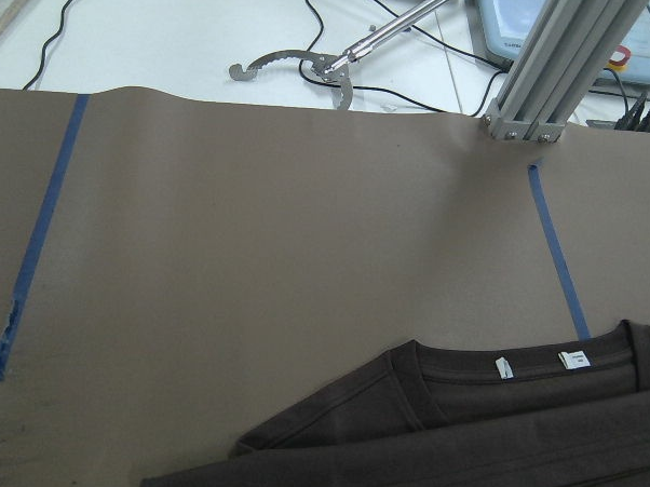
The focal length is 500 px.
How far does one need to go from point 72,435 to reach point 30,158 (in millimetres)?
227

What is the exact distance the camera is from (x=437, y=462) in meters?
0.307

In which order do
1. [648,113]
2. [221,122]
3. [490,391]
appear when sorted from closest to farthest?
[490,391] → [221,122] → [648,113]

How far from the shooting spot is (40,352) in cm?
31.9

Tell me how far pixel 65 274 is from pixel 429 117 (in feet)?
1.111

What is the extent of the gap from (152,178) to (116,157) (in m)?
0.038

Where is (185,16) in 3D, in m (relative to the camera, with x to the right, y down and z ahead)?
(-0.190, -0.309, 0.690)

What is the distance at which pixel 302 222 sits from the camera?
1.303 feet

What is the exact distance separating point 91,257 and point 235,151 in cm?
14.5

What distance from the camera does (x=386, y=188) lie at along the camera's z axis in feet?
1.399

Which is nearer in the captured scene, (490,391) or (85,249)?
(490,391)

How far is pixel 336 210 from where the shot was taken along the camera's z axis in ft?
1.339

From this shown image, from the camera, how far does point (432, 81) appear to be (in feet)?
2.216

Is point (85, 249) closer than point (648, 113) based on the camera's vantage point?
Yes

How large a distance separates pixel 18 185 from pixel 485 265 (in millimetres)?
366

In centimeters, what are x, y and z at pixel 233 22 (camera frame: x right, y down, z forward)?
(-12.5, -30.5, 69.6)

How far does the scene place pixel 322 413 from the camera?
317mm

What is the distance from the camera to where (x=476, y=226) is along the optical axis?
1.362ft

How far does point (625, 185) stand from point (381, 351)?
0.961ft

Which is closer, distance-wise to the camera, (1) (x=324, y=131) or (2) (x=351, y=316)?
(2) (x=351, y=316)

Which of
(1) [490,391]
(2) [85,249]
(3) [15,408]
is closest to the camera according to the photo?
(3) [15,408]

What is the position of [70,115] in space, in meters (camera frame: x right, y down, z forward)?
(-0.216, -0.109, 0.430)

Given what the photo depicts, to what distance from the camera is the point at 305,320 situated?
35.2 centimetres
